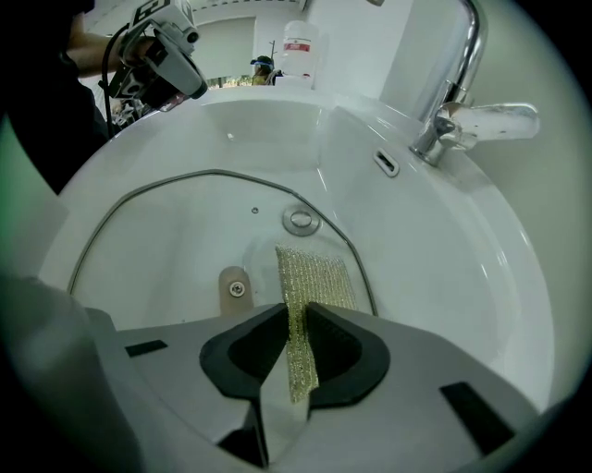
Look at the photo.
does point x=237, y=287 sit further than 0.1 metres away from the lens Yes.
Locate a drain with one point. x=301, y=220
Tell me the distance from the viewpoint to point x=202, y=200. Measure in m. 0.231 metres.
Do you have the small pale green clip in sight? No.
